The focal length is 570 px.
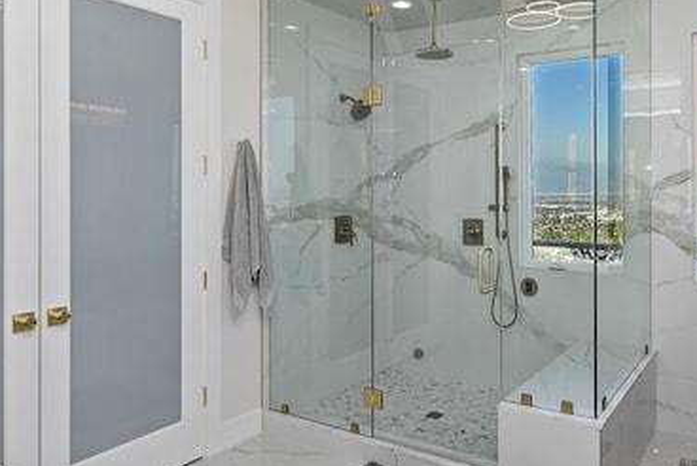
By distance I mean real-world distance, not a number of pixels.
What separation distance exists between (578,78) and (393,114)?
1.07m

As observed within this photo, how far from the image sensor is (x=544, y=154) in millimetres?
2602

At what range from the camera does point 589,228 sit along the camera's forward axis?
8.05 ft

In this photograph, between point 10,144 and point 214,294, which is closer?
point 10,144

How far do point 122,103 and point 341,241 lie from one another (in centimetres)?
135

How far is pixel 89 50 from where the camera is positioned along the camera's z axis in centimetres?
271

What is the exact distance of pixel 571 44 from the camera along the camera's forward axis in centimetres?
236

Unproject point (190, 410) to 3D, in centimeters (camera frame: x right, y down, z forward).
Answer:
(-78, 90, 324)

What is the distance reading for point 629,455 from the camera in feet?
8.63

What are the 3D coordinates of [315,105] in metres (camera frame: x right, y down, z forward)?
(-0.18, -0.77, 3.41)

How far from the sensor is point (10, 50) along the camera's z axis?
8.10 ft

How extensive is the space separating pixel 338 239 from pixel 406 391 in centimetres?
95

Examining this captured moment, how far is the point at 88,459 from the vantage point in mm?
2842

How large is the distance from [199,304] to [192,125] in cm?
94

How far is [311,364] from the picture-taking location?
139 inches

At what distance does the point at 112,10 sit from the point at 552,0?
2.01m

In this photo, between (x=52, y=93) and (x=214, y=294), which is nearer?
(x=52, y=93)

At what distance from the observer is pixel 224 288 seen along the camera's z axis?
3347mm

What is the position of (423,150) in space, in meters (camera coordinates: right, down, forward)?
(0.42, -0.46, 3.08)

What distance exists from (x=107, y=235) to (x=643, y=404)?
277cm
